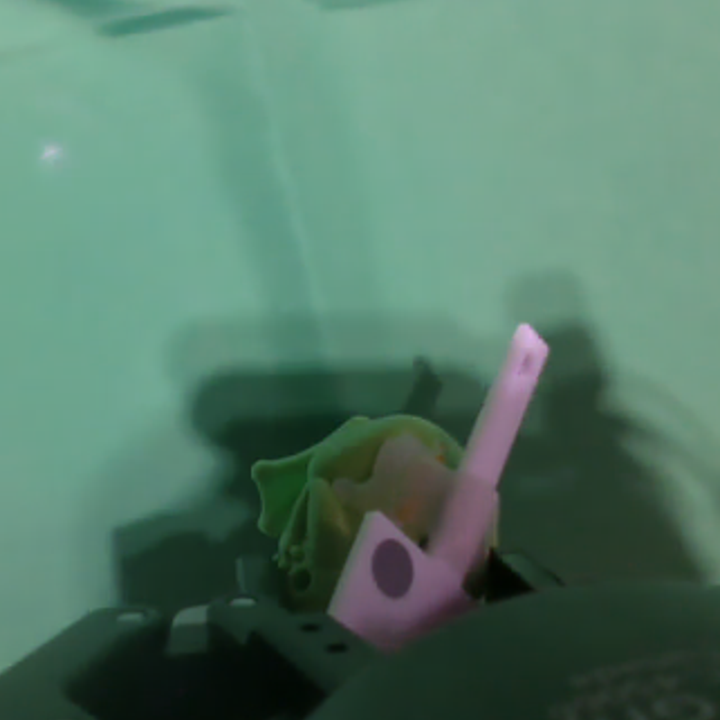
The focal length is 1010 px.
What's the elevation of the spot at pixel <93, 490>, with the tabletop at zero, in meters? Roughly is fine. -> About 0.00 meters.
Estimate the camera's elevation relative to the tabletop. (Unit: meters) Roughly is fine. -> About 0.34 meters.
